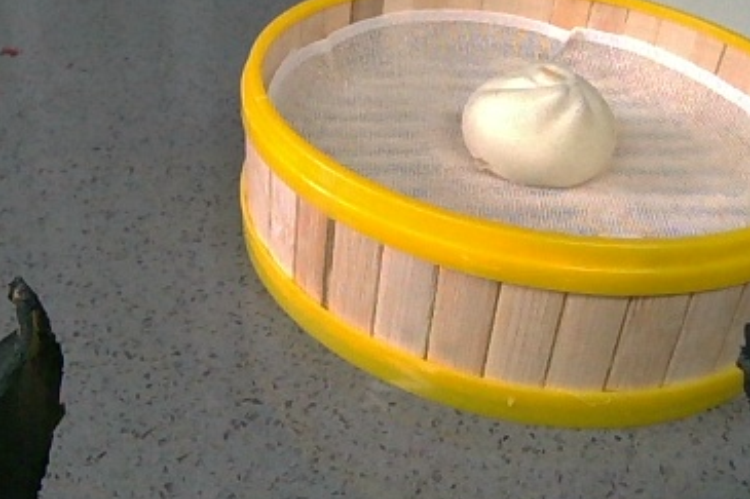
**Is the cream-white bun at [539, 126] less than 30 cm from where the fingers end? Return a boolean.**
True

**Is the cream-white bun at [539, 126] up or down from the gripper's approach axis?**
Down

